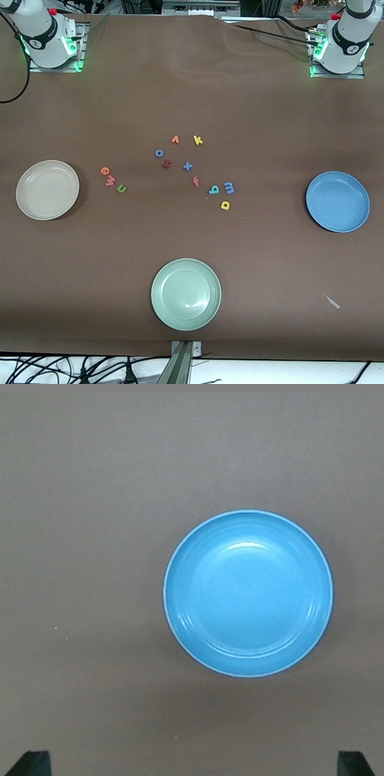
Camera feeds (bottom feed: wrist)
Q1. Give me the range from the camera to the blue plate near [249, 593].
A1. Its depth is about 22.9 inches.

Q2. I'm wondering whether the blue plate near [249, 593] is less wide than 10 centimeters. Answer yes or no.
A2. No.

